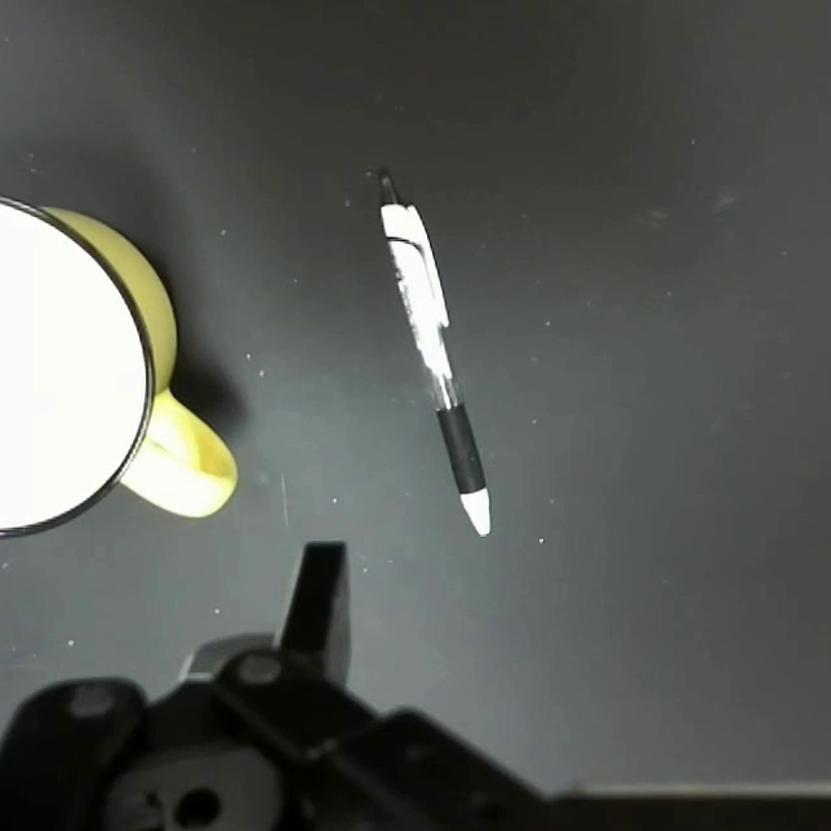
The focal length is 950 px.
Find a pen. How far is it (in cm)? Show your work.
Position in the image: (400, 217)
Edges: (390, 178), (487, 534)
Apparent size = √((487 - 390)² + (534 - 178)²) = 369 px
Physical size ≈ 14.1 cm
Depth = focal length · physical size / apparent size = 950 · 14.1 / 369 = 36.3 cm
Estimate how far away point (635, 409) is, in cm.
37.5
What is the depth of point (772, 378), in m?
0.38
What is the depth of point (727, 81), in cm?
34.5
